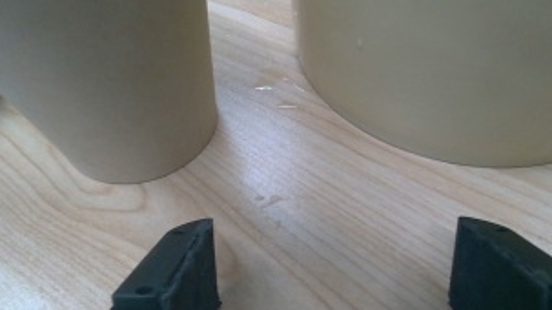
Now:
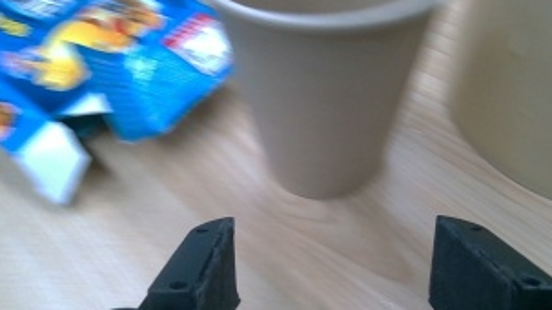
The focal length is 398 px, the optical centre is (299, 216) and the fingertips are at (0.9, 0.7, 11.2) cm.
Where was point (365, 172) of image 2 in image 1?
[195, 145]
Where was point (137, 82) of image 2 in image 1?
out of view
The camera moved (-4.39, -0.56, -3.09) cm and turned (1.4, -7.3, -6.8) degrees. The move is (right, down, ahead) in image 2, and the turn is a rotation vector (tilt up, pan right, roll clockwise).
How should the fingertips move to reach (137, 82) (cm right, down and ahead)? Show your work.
Match in image 1: out of view, so can't triangulate
Depth ~ 16.8 cm
Right of the camera = (x - centre x) * depth / focal length = (137 - 299) * 16.8 / 398 = -6.8 cm
Down from the camera = (y - centre y) * depth / focal length = (82 - 216) * 16.8 / 398 = -5.7 cm
From the fingertips = (right, down, depth) - fingertips = (-6.8, -5.7, 16.8) - (0.9, 0.7, 11.2) = (-7.7, -6.4, 5.6) cm
Between the fingers? no
